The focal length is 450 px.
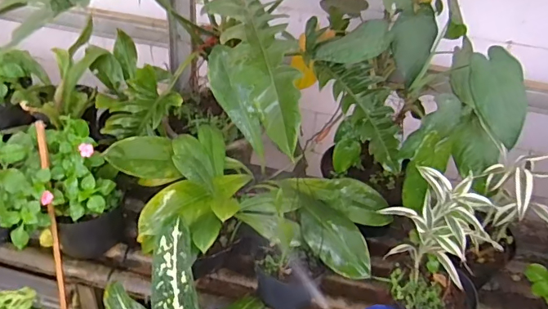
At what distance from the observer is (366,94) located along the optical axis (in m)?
1.013

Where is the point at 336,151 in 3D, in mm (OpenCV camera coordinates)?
(159, -8, 1136)

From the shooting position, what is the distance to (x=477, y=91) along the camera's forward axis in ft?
2.769

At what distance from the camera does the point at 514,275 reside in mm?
1157

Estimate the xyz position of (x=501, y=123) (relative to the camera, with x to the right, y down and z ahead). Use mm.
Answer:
(429, -59, 836)

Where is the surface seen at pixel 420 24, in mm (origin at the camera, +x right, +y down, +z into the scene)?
(328, -290, 989)

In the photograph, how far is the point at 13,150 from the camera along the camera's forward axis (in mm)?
905

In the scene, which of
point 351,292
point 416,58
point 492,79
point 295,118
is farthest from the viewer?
point 351,292

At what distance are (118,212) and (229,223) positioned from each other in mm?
305

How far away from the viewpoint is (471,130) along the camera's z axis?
96.3cm

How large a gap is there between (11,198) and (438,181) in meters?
0.802

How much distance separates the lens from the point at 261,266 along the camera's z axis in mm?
996

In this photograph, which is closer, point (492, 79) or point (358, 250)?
point (492, 79)

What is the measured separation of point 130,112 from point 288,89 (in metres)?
0.575

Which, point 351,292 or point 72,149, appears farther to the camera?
point 351,292

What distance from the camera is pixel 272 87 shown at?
74.4cm

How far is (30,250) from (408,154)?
88.5 centimetres

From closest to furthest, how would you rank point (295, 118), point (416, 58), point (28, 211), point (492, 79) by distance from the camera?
point (295, 118)
point (492, 79)
point (28, 211)
point (416, 58)

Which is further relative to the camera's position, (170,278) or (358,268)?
(358,268)

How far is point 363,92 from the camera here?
39.89 inches

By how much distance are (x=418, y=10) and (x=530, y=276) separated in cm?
61.1

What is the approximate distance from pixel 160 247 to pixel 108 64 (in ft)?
2.014

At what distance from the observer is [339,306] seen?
1.055m
